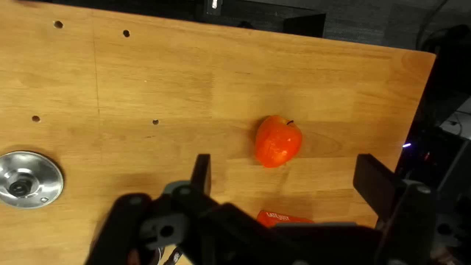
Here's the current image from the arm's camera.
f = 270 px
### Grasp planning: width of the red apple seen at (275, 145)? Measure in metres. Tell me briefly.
The red apple seen at (275, 145) is approximately 0.075 m in width.

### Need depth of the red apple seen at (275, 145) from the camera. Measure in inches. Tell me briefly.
Measured from the camera, the red apple seen at (275, 145) is 16.6 in away.

